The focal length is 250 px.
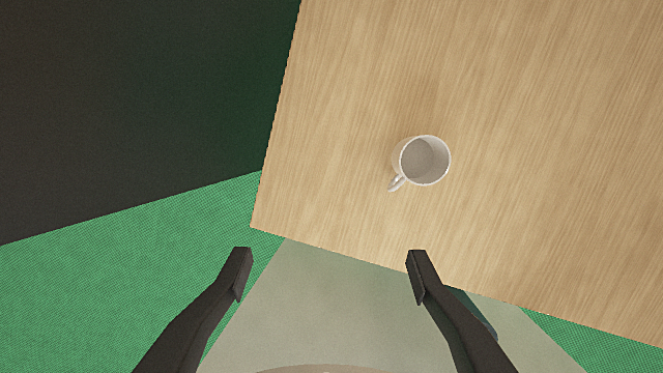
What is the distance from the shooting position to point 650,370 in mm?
1523

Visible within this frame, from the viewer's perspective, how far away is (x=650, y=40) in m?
0.430

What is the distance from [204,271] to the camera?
63.65 inches

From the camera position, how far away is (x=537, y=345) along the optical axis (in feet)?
3.005

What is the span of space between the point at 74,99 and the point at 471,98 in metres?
0.640

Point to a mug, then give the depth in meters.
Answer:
(420,161), 0.487 meters

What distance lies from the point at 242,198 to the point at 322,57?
1.213 m

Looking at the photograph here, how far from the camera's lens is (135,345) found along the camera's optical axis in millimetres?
1752

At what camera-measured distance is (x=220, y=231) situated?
1.561 m

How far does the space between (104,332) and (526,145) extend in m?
2.619

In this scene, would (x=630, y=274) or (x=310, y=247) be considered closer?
(x=630, y=274)

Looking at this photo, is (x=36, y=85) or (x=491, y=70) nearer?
(x=36, y=85)

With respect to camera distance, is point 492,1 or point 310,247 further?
point 310,247

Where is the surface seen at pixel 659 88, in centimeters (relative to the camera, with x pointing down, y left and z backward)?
(-17.6, -58.9, -44.2)

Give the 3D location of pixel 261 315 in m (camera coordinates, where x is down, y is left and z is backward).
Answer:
(0.361, 0.196, -0.687)

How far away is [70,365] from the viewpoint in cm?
182.0

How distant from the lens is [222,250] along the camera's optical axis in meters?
1.582

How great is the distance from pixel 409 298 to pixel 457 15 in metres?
0.936
